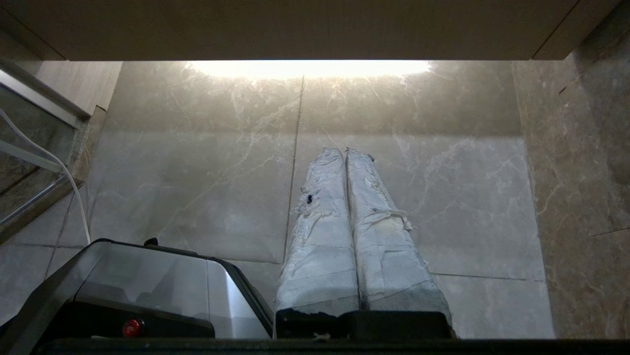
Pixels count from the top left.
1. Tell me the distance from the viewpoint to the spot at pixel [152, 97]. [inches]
Close to 36 in.
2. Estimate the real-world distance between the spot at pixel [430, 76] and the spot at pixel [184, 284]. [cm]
It comes to 77 cm.
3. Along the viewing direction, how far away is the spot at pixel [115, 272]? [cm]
51 cm, roughly.
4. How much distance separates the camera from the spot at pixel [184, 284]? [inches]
Estimated at 19 in.
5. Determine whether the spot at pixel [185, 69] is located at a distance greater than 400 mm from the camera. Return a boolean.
true
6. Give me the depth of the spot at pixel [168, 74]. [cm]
Looks like 94 cm.
